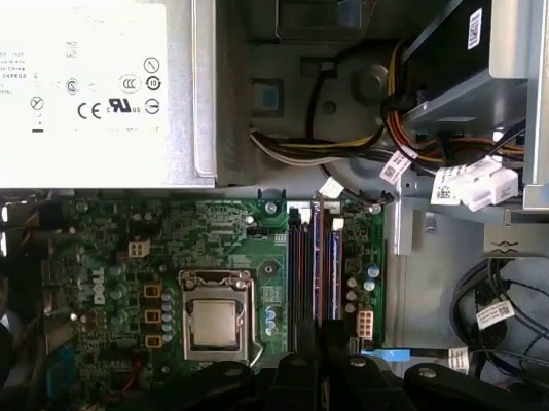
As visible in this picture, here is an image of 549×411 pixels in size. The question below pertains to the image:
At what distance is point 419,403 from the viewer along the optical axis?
103mm

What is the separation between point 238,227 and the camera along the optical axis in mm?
285

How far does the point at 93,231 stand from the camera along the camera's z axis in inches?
11.35

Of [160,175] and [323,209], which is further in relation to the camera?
[323,209]

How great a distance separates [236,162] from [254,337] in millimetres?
146

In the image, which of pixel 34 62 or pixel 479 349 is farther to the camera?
pixel 479 349

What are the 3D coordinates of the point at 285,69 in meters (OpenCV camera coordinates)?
(0.008, -0.094, 0.286)

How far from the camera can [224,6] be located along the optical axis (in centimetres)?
15.4

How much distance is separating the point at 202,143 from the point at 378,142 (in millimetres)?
172

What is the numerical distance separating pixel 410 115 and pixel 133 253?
19.9cm

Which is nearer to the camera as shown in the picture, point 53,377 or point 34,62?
point 34,62

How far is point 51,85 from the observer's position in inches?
5.54

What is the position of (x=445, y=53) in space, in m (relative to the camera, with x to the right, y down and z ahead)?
(0.074, -0.065, 0.175)

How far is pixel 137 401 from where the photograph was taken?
0.094 m

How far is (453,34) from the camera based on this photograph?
16.5 cm

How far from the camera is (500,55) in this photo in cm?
13.4

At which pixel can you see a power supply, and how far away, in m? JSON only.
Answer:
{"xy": [72, 86], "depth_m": 0.140}

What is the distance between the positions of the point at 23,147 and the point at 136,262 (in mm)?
159
